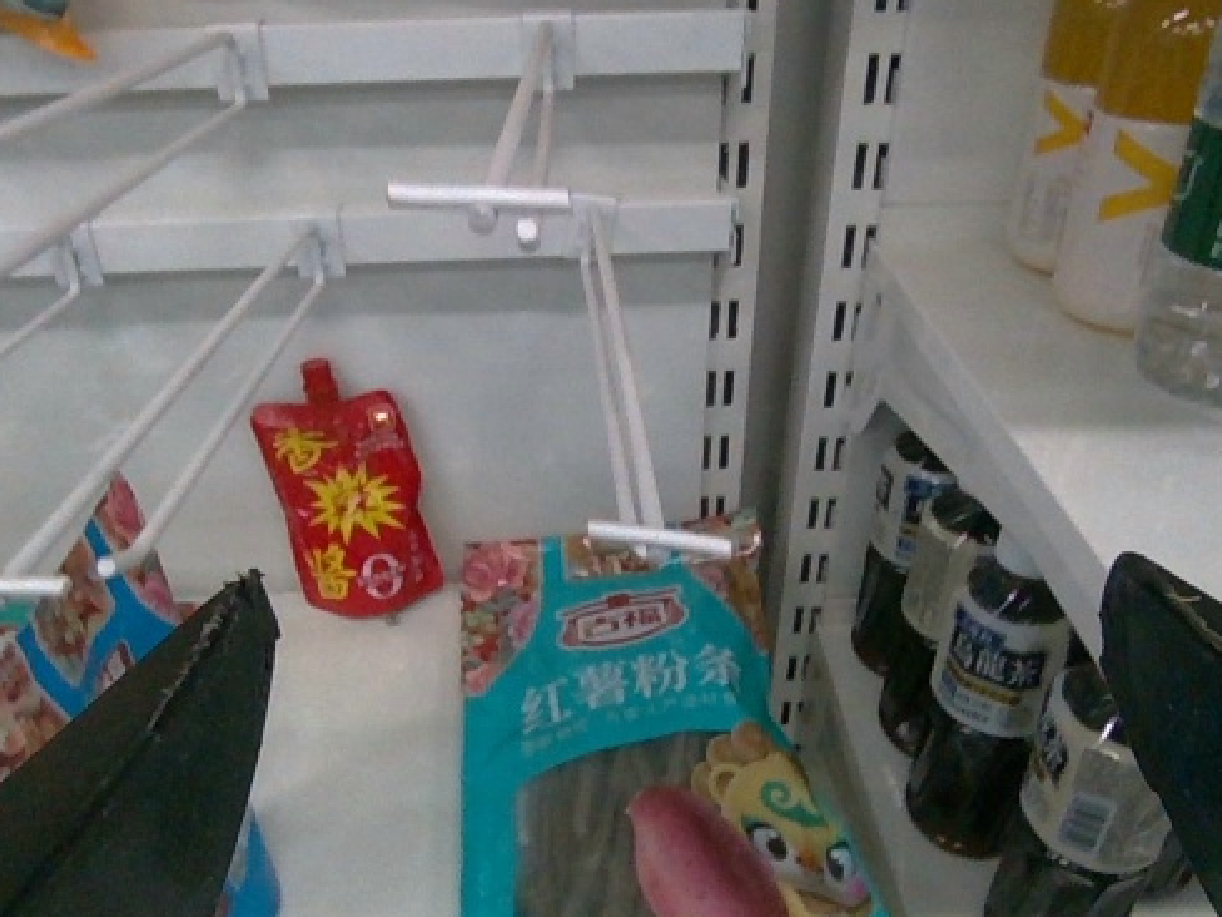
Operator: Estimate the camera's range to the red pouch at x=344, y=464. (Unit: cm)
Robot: It's about 62.7cm away.
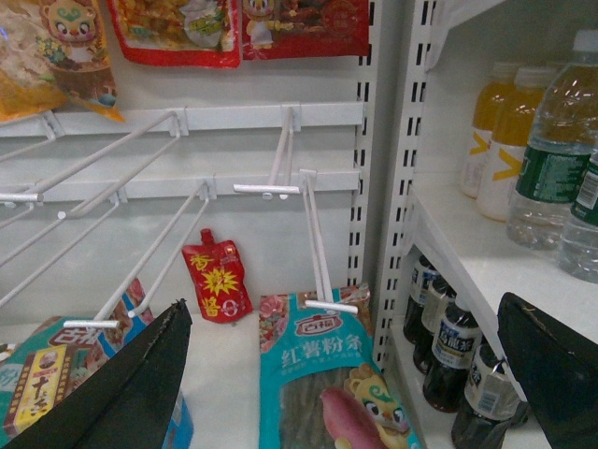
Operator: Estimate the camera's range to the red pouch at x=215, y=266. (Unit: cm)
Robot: It's about 63.5cm away.
